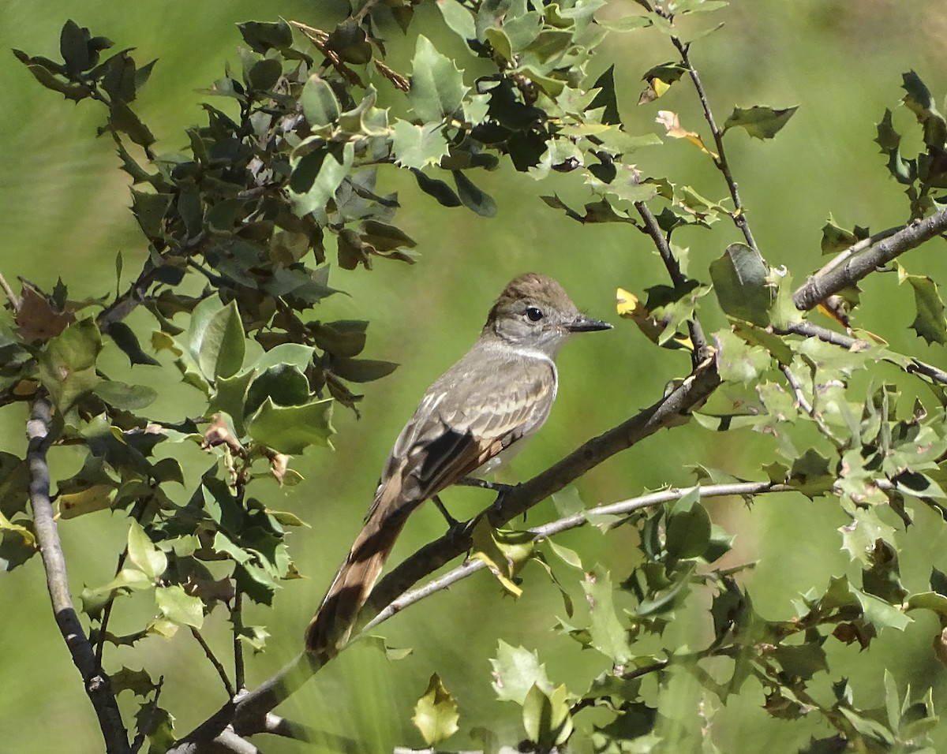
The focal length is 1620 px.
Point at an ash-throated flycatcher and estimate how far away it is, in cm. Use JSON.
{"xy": [456, 434], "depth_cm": 68.3}
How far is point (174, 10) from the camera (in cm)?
56.8
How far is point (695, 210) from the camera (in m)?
0.47
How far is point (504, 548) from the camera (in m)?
0.44
